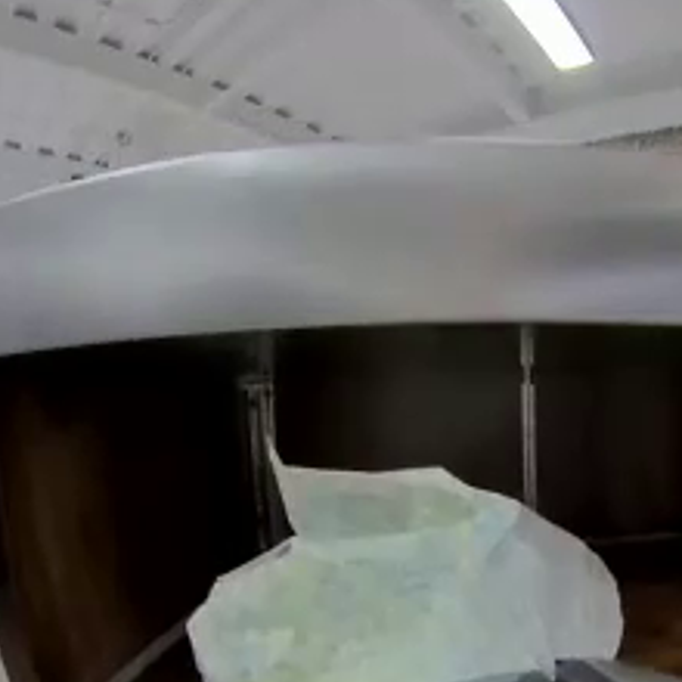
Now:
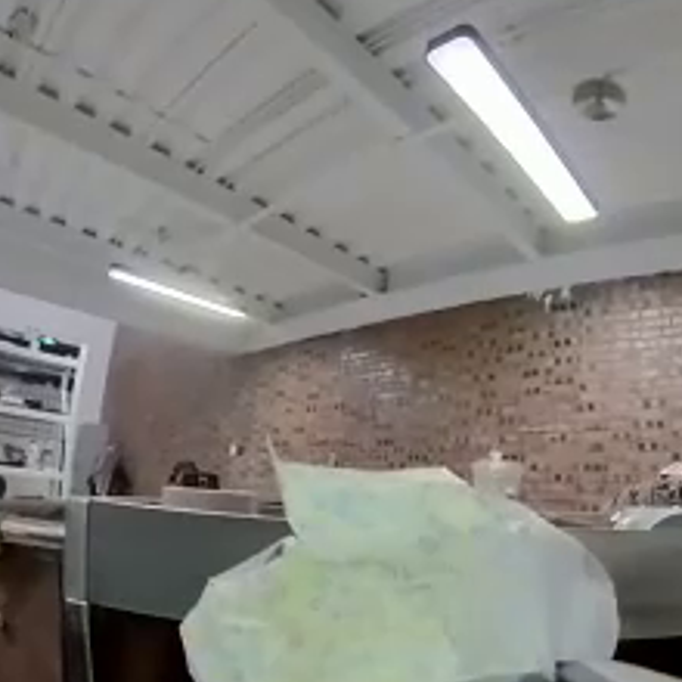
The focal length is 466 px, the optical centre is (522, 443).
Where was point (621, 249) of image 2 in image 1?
[620, 104]
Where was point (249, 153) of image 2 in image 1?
[206, 31]
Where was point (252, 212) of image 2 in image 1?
[214, 96]
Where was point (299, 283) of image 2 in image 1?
[271, 174]
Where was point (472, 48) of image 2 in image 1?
out of view
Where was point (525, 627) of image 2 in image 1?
moved
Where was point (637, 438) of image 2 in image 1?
hidden
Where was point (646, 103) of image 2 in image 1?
out of view
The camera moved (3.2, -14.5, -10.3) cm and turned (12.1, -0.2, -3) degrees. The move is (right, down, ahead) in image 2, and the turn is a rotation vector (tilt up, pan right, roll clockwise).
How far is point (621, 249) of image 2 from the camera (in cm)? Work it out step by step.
Same point in image 1: (620, 104)
Lens distortion: too large to triangulate
Depth by eye ≈ 259.0 cm
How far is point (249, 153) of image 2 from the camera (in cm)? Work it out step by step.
Same point in image 1: (206, 31)
Lens distortion: too large to triangulate
Depth by eye ≈ 199.9 cm
